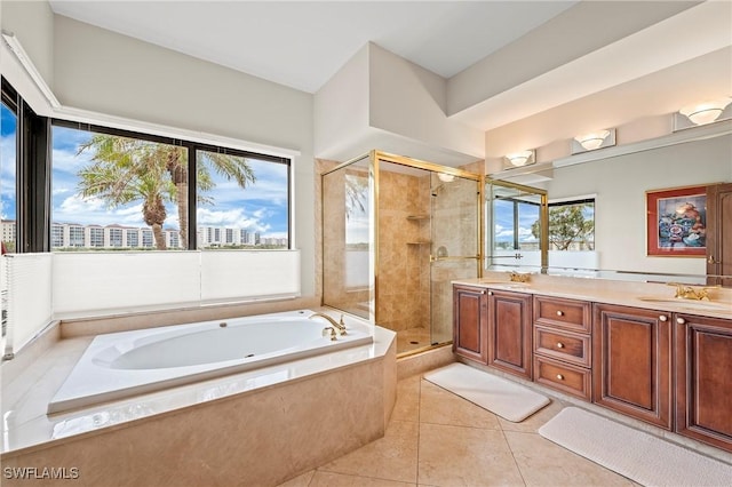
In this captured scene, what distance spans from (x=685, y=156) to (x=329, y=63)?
2.71 metres

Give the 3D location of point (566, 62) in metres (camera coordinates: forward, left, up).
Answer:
(2.11, -1.36, 1.23)

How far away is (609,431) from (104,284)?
11.6 feet

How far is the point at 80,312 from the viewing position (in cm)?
219

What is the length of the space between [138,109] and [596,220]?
12.0ft

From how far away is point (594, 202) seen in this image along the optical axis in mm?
2525

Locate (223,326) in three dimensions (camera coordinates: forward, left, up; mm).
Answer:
(2469, 1127, -657)

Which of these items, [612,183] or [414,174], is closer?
[612,183]

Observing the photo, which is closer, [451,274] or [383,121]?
[383,121]

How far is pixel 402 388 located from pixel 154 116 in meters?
2.90

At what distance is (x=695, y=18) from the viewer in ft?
5.54

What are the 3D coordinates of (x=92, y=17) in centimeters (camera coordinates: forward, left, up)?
(212, 187, 154)

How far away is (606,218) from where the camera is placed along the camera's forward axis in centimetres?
244

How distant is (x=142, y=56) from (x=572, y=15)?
308 centimetres

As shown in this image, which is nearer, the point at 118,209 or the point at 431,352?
the point at 118,209

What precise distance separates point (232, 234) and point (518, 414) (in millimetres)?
2676

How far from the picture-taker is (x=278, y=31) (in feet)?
7.52

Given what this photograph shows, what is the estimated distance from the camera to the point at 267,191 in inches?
120

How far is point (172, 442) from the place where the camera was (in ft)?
4.14

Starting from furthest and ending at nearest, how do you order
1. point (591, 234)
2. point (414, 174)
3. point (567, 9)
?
point (414, 174) > point (591, 234) > point (567, 9)

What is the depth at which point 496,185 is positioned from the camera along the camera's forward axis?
324 cm

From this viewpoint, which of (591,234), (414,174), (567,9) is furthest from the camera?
(414,174)

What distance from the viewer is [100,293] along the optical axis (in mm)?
2244
